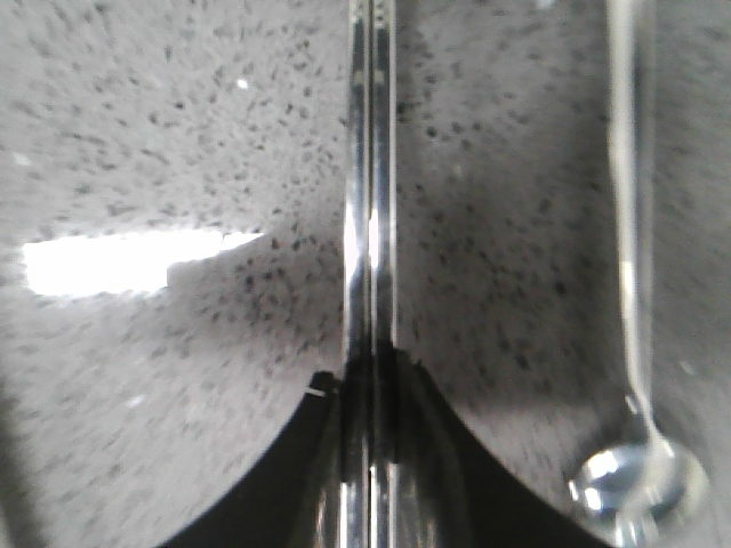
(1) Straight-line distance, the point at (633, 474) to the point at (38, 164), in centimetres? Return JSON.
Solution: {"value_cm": 16}
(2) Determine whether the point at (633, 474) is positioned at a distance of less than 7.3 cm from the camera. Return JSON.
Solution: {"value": false}
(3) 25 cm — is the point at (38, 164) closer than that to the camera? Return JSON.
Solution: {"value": true}
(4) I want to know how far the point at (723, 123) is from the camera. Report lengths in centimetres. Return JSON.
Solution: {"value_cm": 12}
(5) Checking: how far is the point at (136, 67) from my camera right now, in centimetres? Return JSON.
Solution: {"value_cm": 12}
